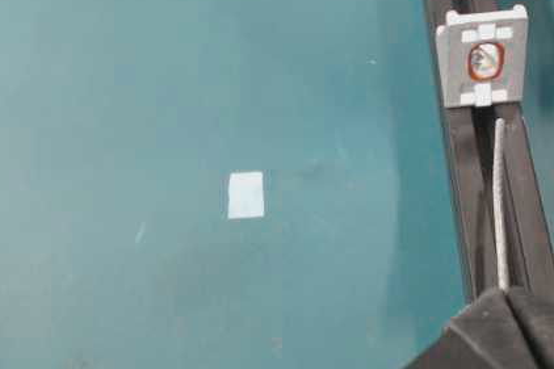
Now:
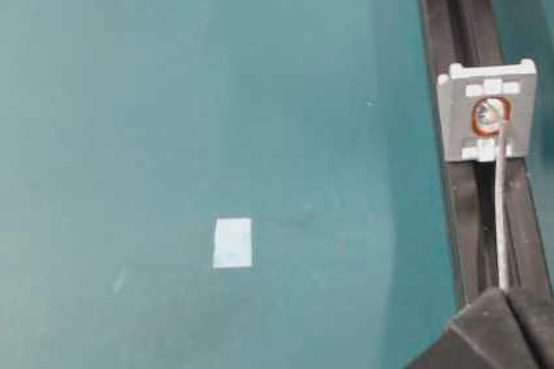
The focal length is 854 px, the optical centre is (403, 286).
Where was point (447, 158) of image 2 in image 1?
[446, 104]
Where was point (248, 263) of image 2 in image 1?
[260, 213]
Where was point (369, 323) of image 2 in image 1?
[376, 266]
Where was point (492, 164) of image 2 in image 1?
[489, 109]
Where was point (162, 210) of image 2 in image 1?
[176, 166]
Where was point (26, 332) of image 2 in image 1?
[53, 283]
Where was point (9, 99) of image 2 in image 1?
[25, 64]
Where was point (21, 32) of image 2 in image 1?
out of view
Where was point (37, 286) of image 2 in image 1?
[61, 240]
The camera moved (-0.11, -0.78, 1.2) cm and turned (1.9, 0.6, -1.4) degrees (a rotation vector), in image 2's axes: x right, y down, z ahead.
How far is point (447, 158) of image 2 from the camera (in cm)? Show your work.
In image 1: (446, 104)
Lens distortion: small
With the camera's turn undone = (446, 104) rotated by (-1.9, -0.6, 1.4) degrees = (441, 134)
Parallax in y = 134 − 158 = -24 px
Pixels from centre = 134 − 286 = -152 px
Depth = (focal length × move down − pixels from centre × move ahead) / parallax = (854 × (-0.78) − (-152) × 1.2) / (-24) = (-666.12 − (-182.4)) / (-24) = -483.72 / (-24) = 20.2 cm
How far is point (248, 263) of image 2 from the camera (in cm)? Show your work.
In image 1: (260, 213)
Lens distortion: small
With the camera's turn undone = (260, 213) rotated by (-1.9, -0.6, 1.4) degrees = (253, 238)
Parallax in y = 238 − 263 = -25 px
Pixels from centre = 238 − 286 = -48 px
Depth = (focal length × move down − pixels from centre × move ahead) / parallax = (854 × (-0.78) − (-48) × 1.2) / (-25) = (-666.12 − (-57.6)) / (-25) = -608.52 / (-25) = 24.3 cm
